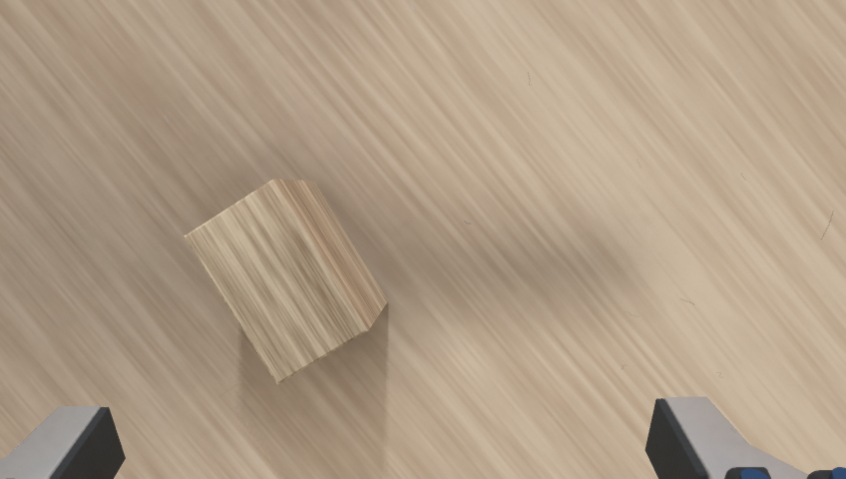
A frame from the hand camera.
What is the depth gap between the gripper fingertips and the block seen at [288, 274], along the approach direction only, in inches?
Looks like 1.6 in.
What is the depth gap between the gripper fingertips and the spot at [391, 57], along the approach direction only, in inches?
Looks like 4.0 in.
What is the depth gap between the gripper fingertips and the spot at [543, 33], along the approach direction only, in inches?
Looks like 4.0 in.
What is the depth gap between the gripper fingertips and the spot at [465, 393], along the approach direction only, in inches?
Looks like 2.4 in.
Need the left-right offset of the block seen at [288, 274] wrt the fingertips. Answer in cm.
For the block seen at [288, 274]: 2.7 cm left.
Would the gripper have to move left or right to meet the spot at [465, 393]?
Looks like right.
